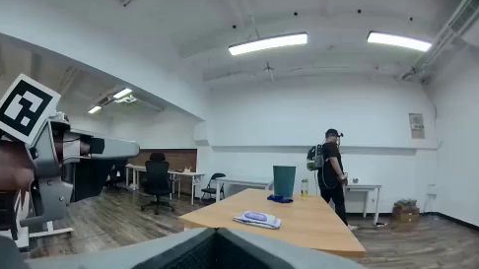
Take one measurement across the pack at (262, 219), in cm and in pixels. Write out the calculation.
True size ≈ 20.1 cm
Edge pixels: (238, 215), (280, 223)
Size in the image = √((280 - 238)² + (223 - 215)²) = 43 px
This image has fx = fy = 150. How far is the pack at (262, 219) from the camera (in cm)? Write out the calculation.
Depth = focal length · true size / size in the image = 150 · 20.1 / 43 = 70.1 cm
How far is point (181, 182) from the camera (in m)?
4.13
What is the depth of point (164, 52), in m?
2.32
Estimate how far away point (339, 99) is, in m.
2.56
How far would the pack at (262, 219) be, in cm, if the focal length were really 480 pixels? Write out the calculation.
Depth = focal length · true size / size in the image = 480 · 20.1 / 43 = 224.4 cm
